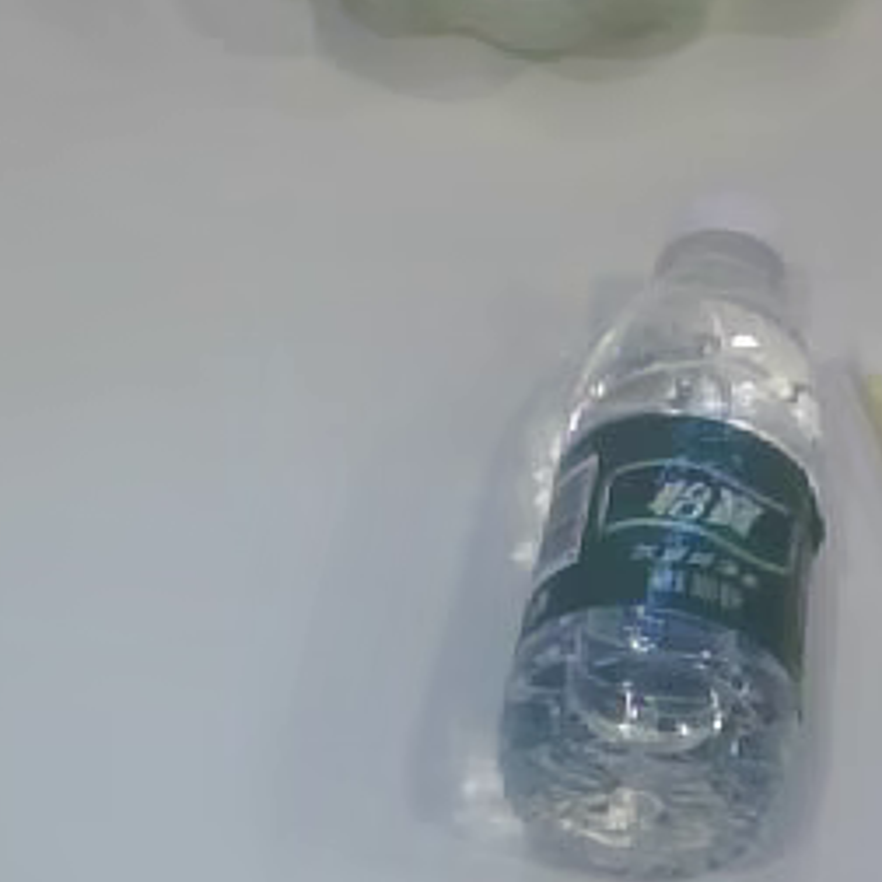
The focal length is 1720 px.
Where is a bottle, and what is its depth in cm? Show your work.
Location: (652, 708)
Opposite edges: (552, 514), (809, 568)
Span in the image = √((809 − 552)² + (568 − 514)²) = 263 px
Actual span ≈ 5.6 cm
Depth = focal length × actual span / span in the image = 1720 × 5.6 / 263 = 36.6 cm
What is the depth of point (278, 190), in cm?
50.9
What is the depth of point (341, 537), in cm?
42.9
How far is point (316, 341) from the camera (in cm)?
47.0
